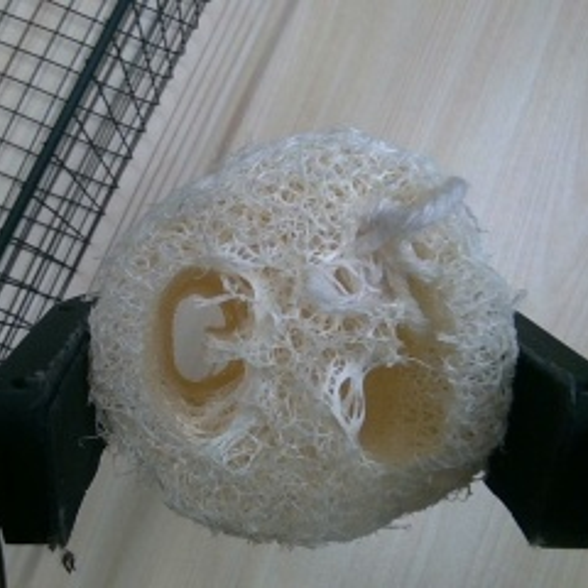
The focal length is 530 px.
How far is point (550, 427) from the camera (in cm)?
7.1
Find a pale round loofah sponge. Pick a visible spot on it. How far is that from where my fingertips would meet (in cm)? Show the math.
Where the fingertips would meet: at (275, 329), depth ≈ 11.4 cm
Pale round loofah sponge: at (305, 331), depth ≈ 7.5 cm
Forward = object depth - fingertip depth = 7.5 - 11.4 = -3.9 cm
Right of the fingertips ≈ 0.1 cm
Down from the fingertips ≈ -0.2 cm
Distance = √(forward² + right² + down²) = √((-3.9)² + 0.1² + (-0.2)²) = 3.9 cm
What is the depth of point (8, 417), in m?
0.067
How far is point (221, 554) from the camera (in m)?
0.209
